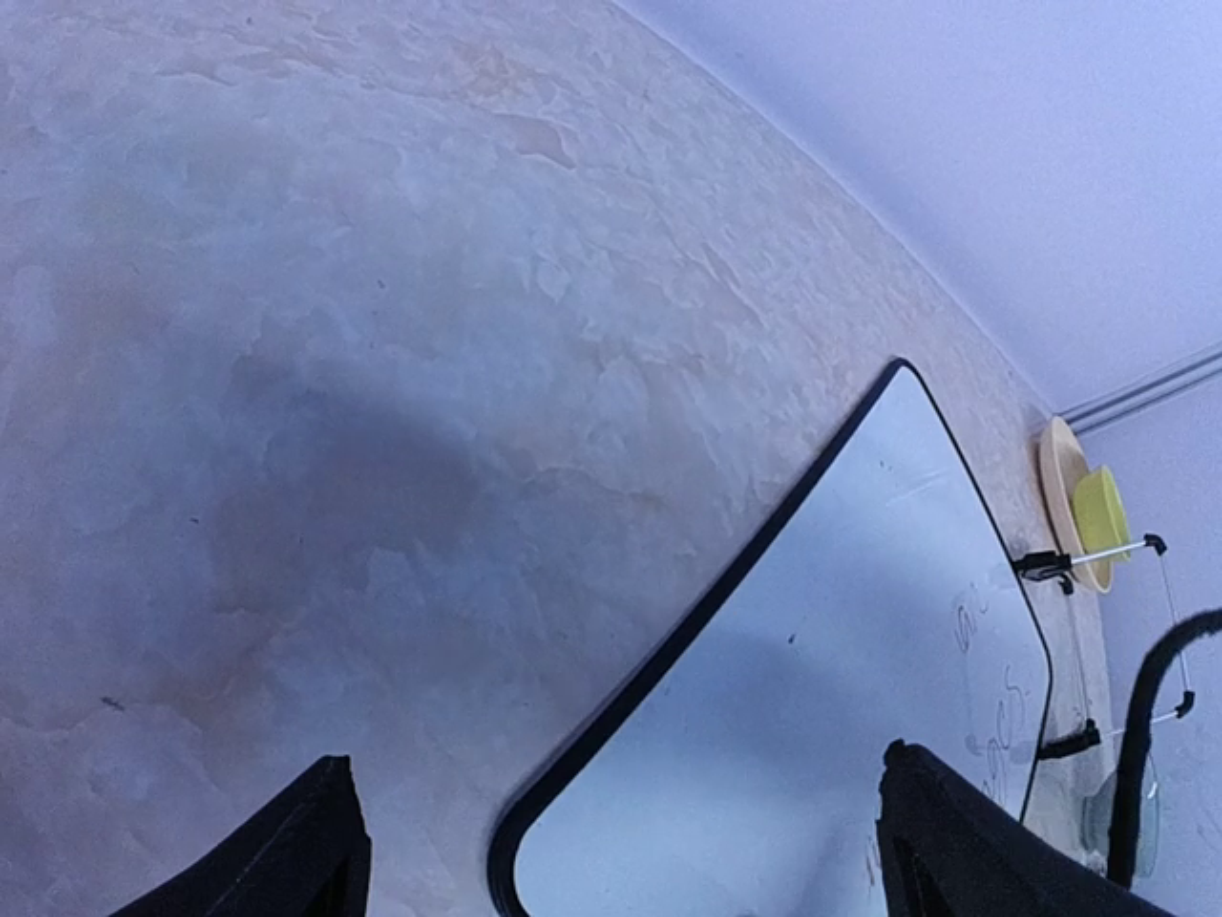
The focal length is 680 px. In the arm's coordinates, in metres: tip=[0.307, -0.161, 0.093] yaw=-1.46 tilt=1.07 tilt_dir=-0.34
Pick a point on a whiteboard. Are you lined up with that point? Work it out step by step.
Whiteboard: at (871, 621)
Spot straight below the gripper: (410, 776)
Offset right in the picture: about 0.223 m
Offset up in the picture: about 0.065 m
Picture right, in the arm's axes = (cos(yaw), sin(yaw)) = (cos(-1.46), sin(-1.46)) = (0.111, -0.994)
Picture up, in the arm's axes = (-sin(yaw), cos(yaw)) = (0.994, 0.111)
Move = offset right * picture right + offset up * picture up = 0.223 * (0.111, -0.994) + 0.065 * (0.994, 0.111) = (0.089, -0.214) m
New position = tip + move = (0.307, -0.161) + (0.089, -0.214) = (0.396, -0.375) m
Length of the move = sqrt(0.089^2 + (-0.214)^2) = 0.232 m
Lined up (within 0.02 m)? 0.232 >= 0.02, so no
